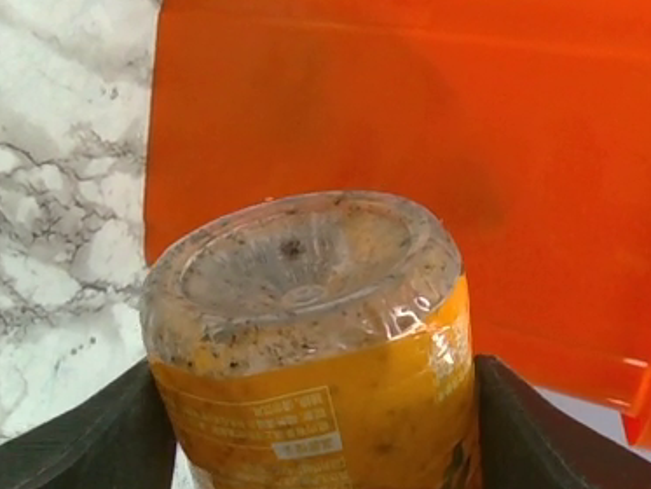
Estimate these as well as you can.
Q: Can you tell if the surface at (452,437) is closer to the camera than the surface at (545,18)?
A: yes
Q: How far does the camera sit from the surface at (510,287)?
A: approximately 42.0 centimetres
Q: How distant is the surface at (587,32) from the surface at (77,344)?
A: approximately 37.3 centimetres
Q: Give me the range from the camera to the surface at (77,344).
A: approximately 46.2 centimetres
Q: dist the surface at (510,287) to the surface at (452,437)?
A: approximately 31.3 centimetres
